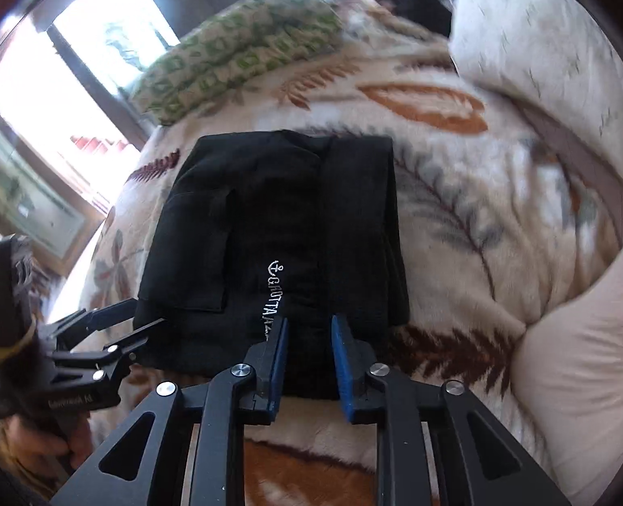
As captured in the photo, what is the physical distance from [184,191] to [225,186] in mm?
41

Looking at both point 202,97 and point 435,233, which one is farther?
point 202,97

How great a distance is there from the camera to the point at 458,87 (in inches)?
8.59

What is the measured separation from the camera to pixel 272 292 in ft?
0.441

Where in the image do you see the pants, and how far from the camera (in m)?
[249, 216], 0.152 m

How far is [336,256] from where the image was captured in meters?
0.130

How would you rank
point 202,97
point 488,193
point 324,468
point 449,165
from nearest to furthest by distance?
1. point 324,468
2. point 488,193
3. point 449,165
4. point 202,97

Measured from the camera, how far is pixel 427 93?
0.226 m

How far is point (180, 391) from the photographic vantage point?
0.214ft

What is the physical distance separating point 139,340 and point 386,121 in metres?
0.277

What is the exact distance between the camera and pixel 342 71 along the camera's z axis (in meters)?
0.307

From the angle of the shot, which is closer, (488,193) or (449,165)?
(488,193)

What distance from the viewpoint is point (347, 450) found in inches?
4.00

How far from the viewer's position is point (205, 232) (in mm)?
157

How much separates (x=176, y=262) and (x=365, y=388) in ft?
0.469

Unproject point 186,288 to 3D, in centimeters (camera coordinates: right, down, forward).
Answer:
(-8.2, 2.3, 14.9)

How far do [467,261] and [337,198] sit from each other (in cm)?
9.3

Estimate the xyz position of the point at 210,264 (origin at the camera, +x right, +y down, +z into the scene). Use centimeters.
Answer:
(-6.5, 0.7, 15.0)
